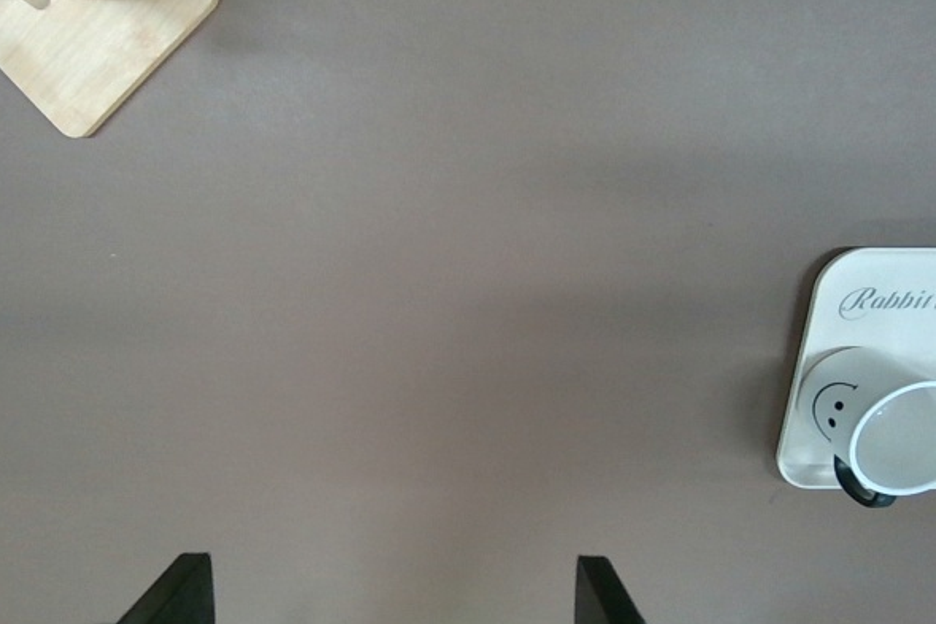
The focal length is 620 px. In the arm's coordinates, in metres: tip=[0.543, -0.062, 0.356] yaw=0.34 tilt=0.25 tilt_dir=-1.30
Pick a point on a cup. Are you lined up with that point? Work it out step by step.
Cup: pixel (866, 400)
Where the gripper would land: (427, 287)
Error right in the image ~ 0.326 m
Error up in the image ~ -0.072 m
Image right, in the arm's axes = (cos(yaw), sin(yaw)) = (cos(0.34), sin(0.34)) = (0.943, 0.333)
Image up, in the arm's axes = (-sin(yaw), cos(yaw)) = (-0.333, 0.943)
Move = error right * image right + error up * image up = 0.326 * (0.943, 0.333) + (-0.072) * (-0.333, 0.943) = (0.331, 0.041) m
Target = tip + move = (0.543, -0.062) + (0.331, 0.041) = (0.874, -0.021) m
Distance to move = sqrt(0.331**2 + 0.041**2) = 0.334 m
Lined up (within 0.02 m)? 0.334 >= 0.02, so no
